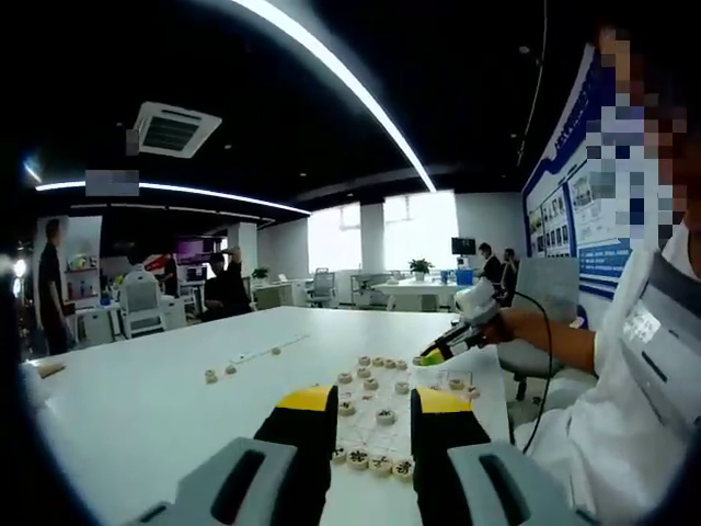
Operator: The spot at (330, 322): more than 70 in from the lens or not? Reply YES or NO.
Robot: NO
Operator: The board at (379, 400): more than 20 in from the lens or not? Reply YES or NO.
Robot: NO
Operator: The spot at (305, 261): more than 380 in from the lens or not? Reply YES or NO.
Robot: NO
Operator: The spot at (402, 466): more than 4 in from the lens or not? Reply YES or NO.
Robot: YES
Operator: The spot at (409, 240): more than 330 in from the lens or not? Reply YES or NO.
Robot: NO
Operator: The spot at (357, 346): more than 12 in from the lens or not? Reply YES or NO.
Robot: YES
